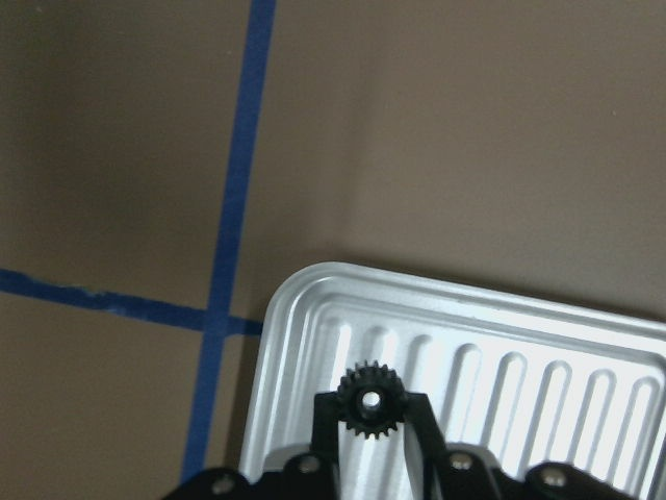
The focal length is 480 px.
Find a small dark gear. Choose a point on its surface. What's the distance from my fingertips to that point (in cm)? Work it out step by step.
Where the fingertips would meet: pixel (371, 427), depth ≈ 16.0 cm
Small dark gear: pixel (370, 391), depth ≈ 14.7 cm
Forward = object depth − fingertip depth = 14.7 − 16.0 = -1.3 cm
Right of the fingertips ≈ -0.1 cm
Down from the fingertips ≈ -1.6 cm
Straight-line distance = √(forward² + right² + down²) = √((-1.3)² + (-0.1)² + (-1.6)²) = 2.1 cm
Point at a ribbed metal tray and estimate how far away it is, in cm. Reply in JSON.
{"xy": [535, 380], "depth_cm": 20.7}
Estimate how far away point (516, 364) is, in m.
0.206
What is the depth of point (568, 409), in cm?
20.9
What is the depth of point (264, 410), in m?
0.209
